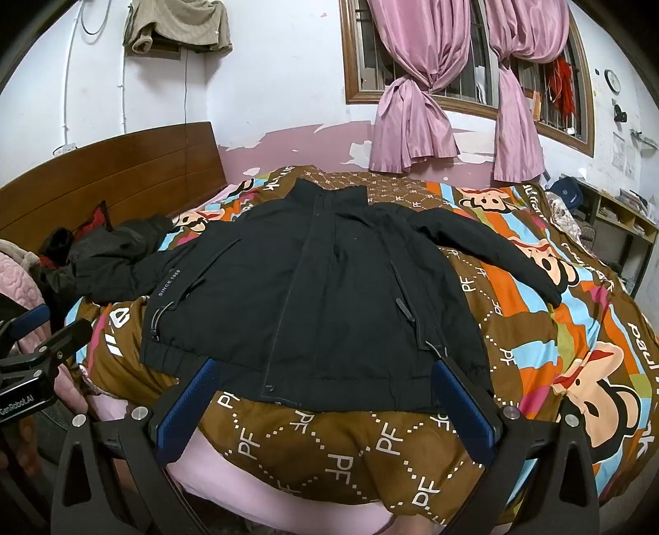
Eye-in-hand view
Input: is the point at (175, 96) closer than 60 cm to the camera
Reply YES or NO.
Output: NO
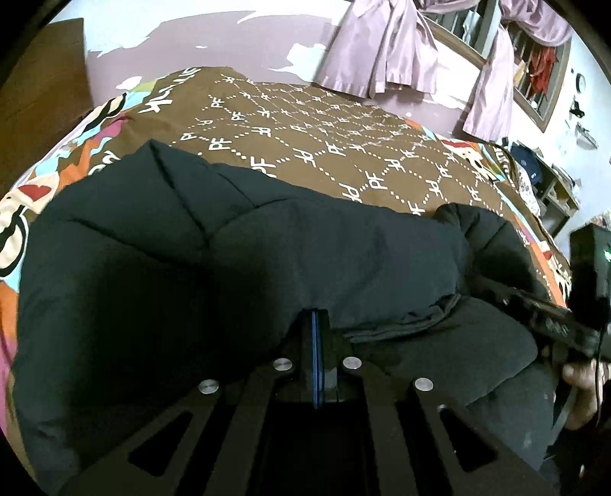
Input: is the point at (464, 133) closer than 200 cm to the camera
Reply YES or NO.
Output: YES
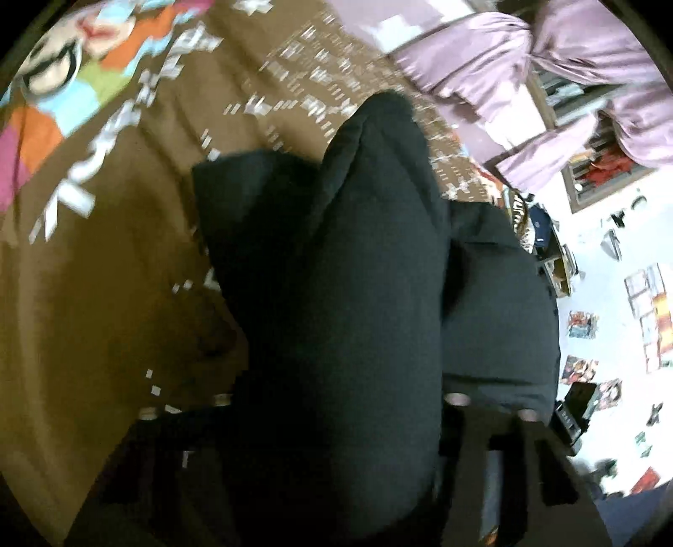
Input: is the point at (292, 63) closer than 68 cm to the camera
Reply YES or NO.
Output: YES
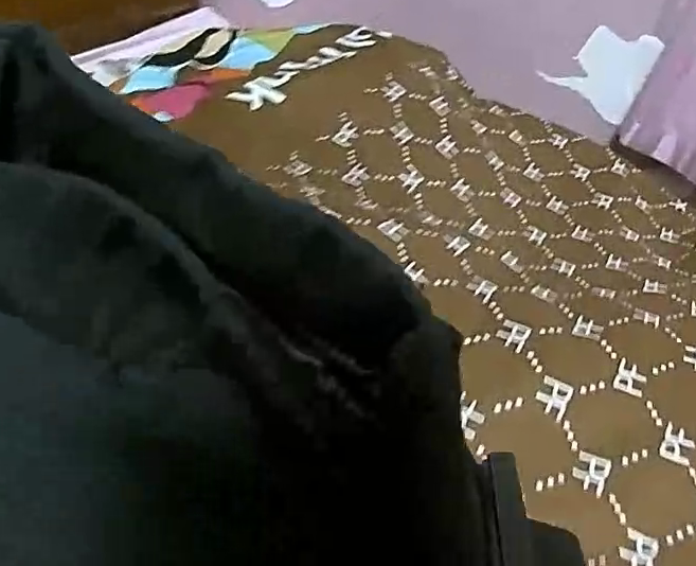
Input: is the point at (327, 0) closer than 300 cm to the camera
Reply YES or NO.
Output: YES
